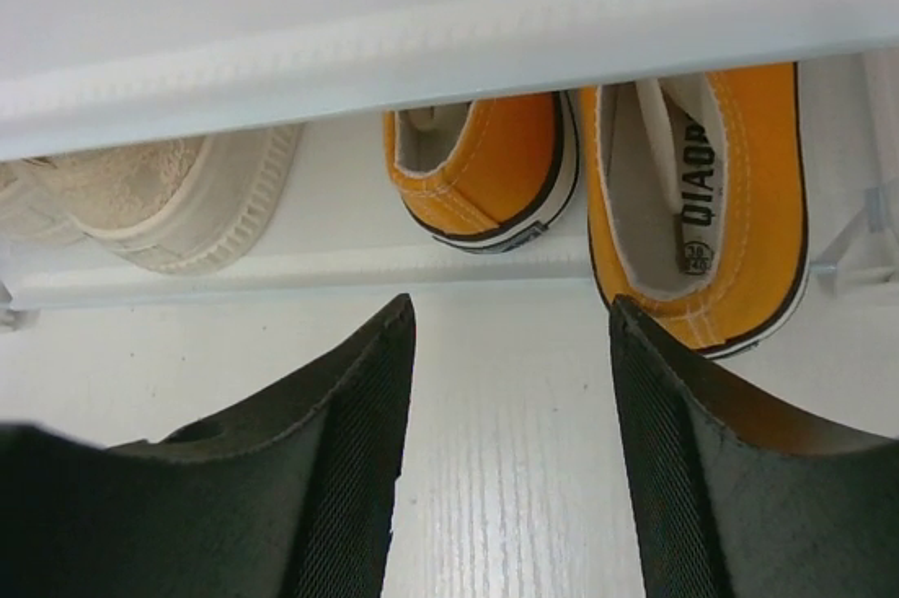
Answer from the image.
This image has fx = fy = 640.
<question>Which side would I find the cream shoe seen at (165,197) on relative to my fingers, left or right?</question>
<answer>left</answer>
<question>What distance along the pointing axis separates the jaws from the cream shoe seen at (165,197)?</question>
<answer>3.1 in</answer>
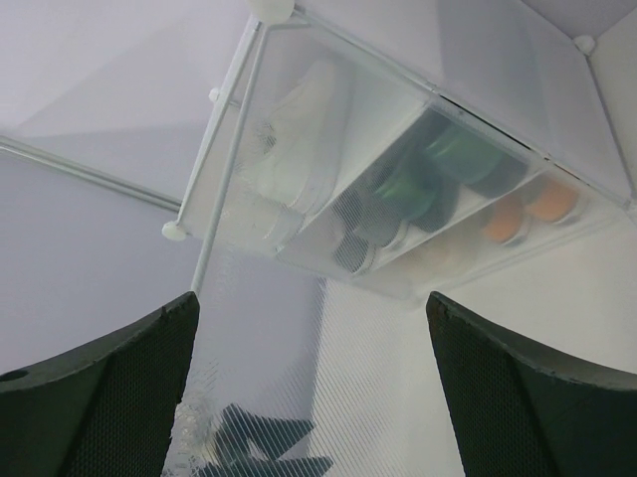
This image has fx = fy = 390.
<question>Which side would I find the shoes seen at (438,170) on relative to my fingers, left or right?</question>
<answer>right</answer>
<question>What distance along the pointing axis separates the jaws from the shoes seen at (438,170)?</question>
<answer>10.8 in</answer>
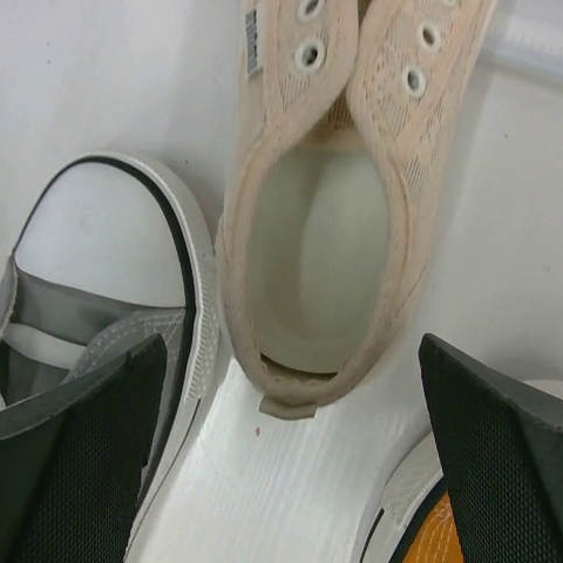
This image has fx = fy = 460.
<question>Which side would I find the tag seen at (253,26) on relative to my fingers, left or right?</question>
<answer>left</answer>
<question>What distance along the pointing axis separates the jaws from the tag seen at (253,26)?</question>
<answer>2.4 in</answer>
